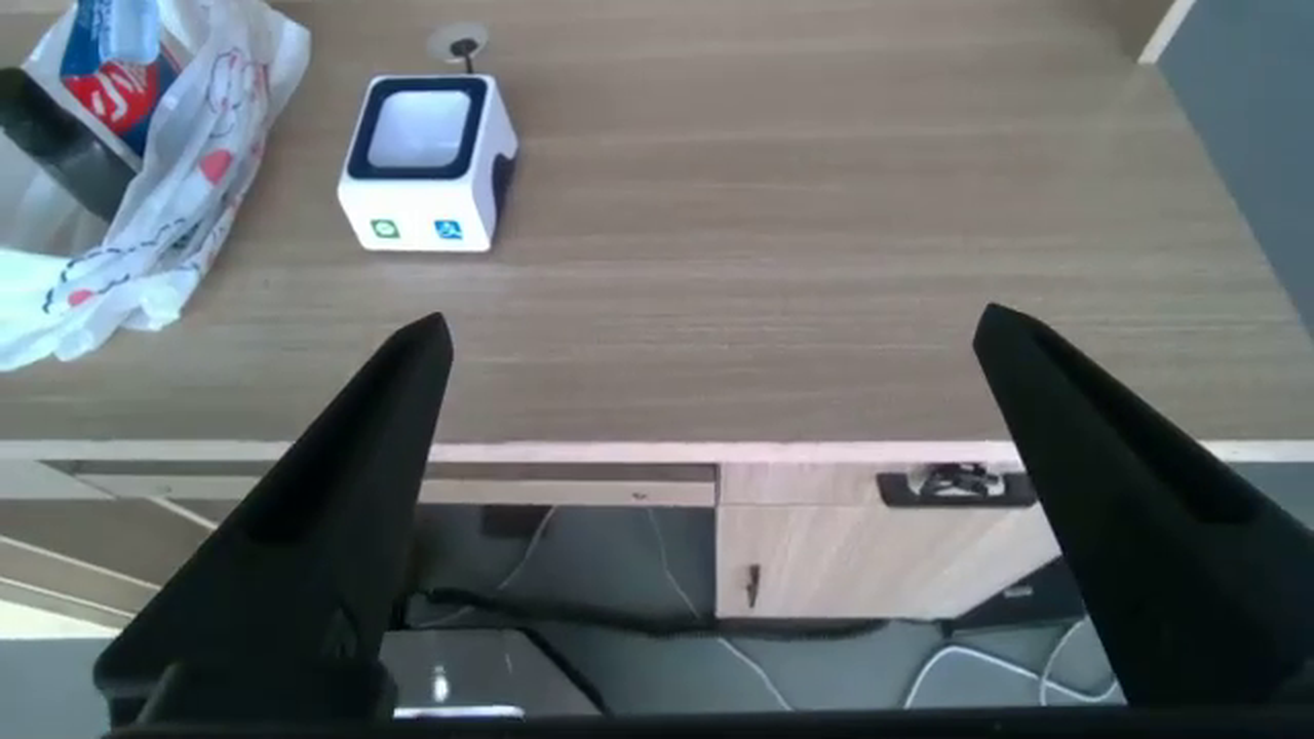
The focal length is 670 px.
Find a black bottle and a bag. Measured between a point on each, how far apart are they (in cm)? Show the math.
Black bottle: at (48, 132), depth ≈ 40.8 cm
Bag: at (126, 284), depth ≈ 42.9 cm
Offset in the image plane ≈ 9.5 cm
Depth offset = 42.9 − 40.8 = 2.1 cm
Total distance = √(offset in the image plane² + depth offset²) = √(9.5² + 2.1²) = 9.7 cm
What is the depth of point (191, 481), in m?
0.544
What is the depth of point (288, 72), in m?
0.585
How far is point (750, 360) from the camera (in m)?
0.426
